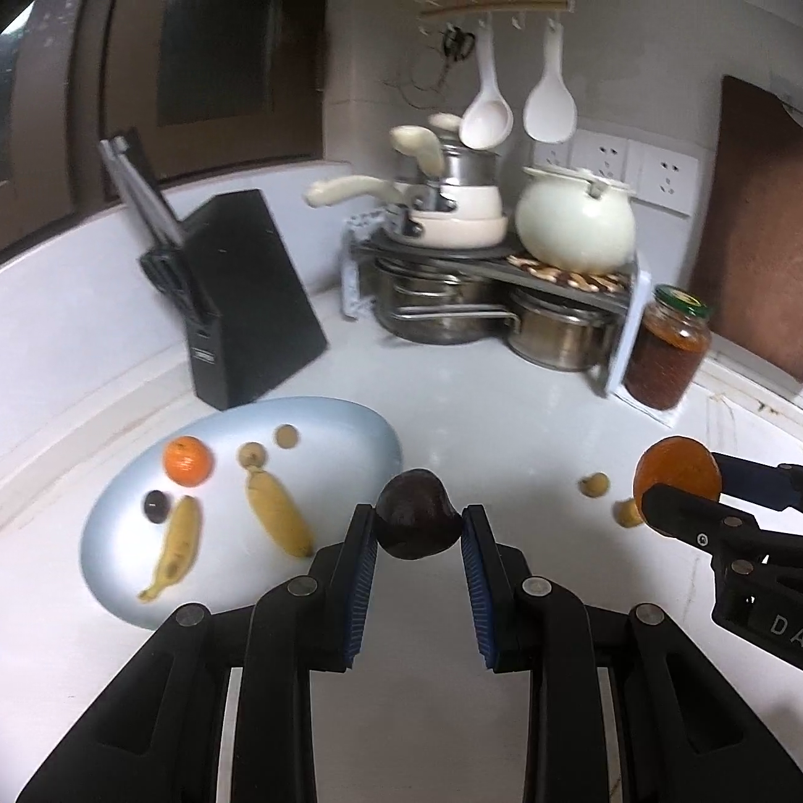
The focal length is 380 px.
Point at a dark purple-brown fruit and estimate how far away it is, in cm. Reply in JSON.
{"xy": [417, 522], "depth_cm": 10.9}
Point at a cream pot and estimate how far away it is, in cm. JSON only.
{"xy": [574, 222], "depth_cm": 36.6}
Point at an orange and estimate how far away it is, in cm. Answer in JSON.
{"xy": [677, 469], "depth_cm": 13.4}
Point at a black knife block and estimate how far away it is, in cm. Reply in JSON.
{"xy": [244, 302], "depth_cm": 34.3}
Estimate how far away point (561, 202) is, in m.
0.36
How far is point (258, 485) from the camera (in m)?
0.28
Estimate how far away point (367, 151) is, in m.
0.49
